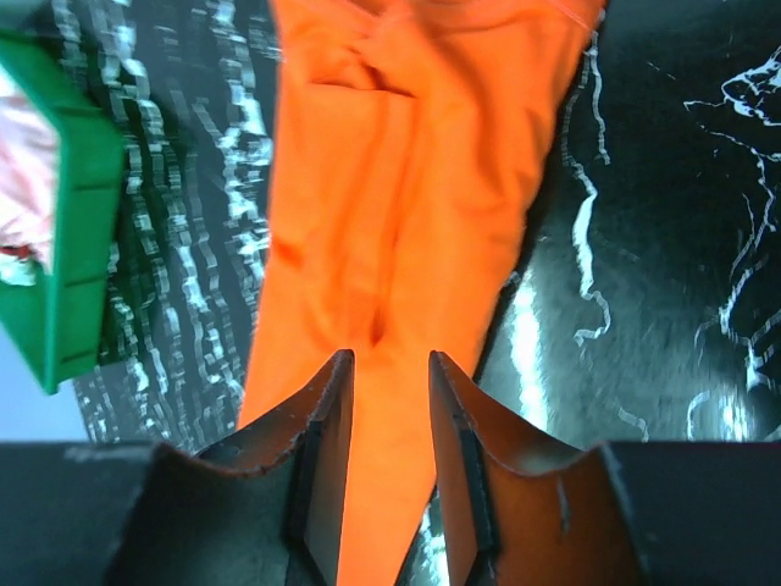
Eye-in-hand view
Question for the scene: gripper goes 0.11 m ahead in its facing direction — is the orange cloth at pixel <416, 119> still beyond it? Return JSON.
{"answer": true}

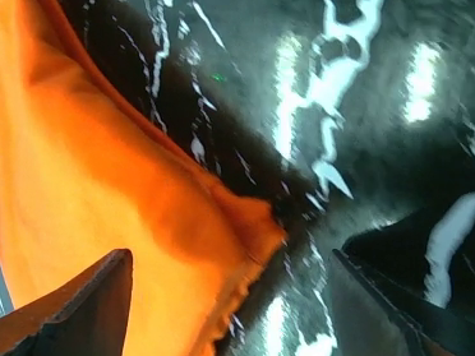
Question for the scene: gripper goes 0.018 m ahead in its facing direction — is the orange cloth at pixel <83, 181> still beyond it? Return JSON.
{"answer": true}

